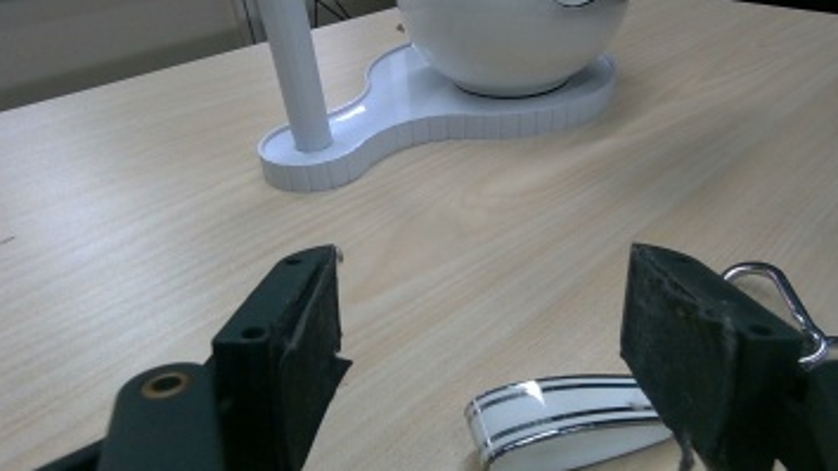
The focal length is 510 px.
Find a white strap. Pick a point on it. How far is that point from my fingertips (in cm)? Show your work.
Where the fingertips would meet: at (489, 273), depth: about 11.2 cm
White strap: at (569, 422), depth: about 12.2 cm
Ahead = object depth - fingertip depth = 12.2 - 11.2 = 1.0 cm
Right of the fingertips: about 2.0 cm
Down from the fingertips: about 3.6 cm
Straight-line distance = sqrt(ahead^2 + right^2 + down^2) = sqrt(1.0^2 + 2.0^2 + 3.6^2) = 4.2 cm
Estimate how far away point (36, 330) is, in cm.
18.8
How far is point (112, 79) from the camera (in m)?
1.374
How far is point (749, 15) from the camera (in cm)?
47.4
